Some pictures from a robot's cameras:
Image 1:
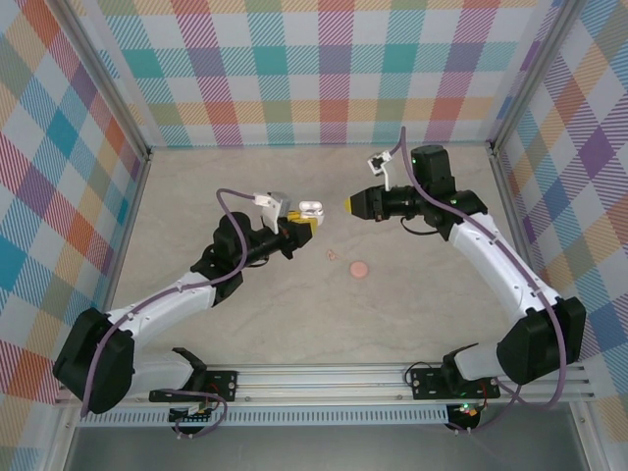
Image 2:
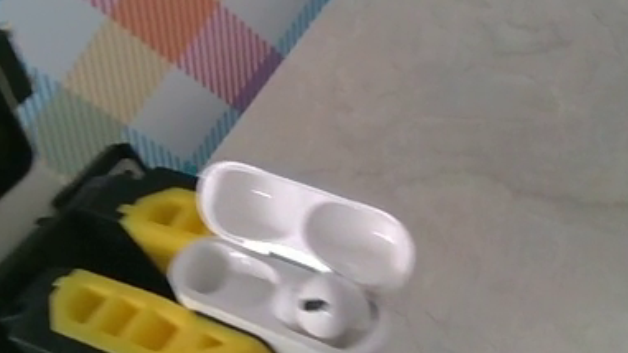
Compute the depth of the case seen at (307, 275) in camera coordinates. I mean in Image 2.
6.4 inches
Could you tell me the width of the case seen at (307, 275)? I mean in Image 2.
1.5 inches
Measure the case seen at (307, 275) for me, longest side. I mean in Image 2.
2.1 inches
